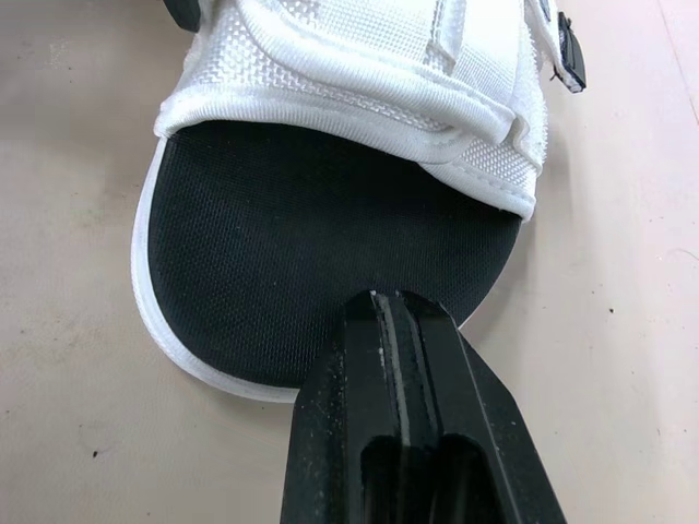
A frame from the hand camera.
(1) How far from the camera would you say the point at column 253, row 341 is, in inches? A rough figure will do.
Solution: I'd estimate 3 in.
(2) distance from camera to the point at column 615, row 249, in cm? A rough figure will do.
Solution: Somewhere near 18 cm.
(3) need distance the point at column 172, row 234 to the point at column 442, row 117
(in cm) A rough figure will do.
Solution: Looks like 6 cm.
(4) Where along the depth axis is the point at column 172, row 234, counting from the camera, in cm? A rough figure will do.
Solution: The depth is 9 cm.
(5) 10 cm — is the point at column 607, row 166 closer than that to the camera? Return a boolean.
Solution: False
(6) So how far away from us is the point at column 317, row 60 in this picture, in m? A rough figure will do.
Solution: Estimated at 0.07 m.
